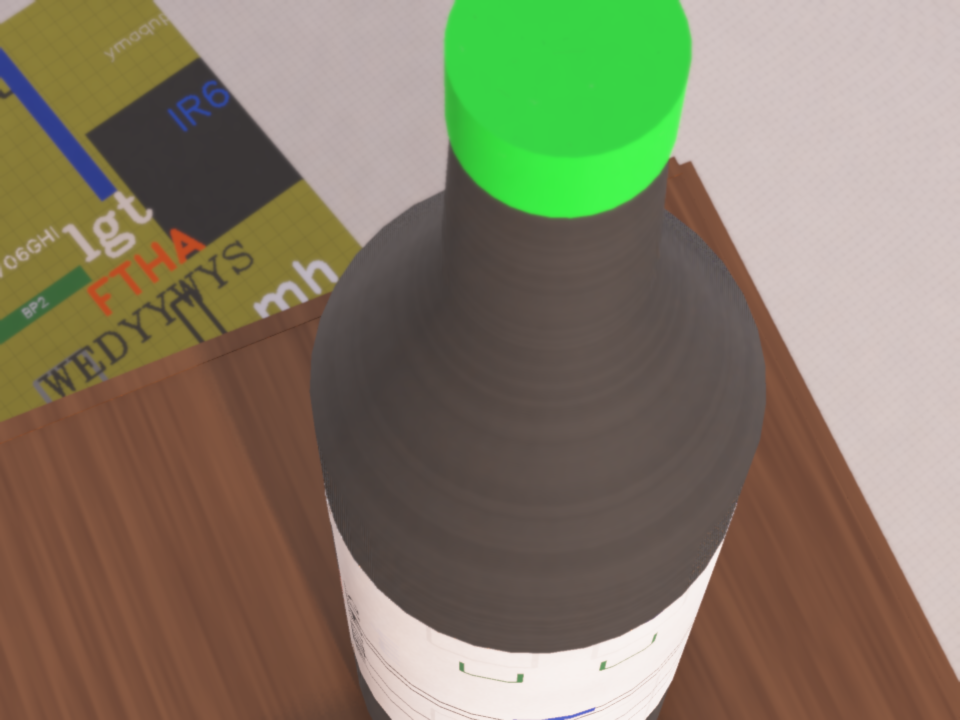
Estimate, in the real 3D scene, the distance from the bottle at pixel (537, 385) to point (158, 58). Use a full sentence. The segment joining the bottle at pixel (537, 385) and point (158, 58) has a length of 99.4 cm.
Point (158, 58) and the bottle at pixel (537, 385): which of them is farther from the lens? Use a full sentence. Comparing point (158, 58) with the bottle at pixel (537, 385), the object at greater depth is point (158, 58).
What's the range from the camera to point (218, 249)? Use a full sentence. The picture puts point (218, 249) at a depth of 126.2 cm.
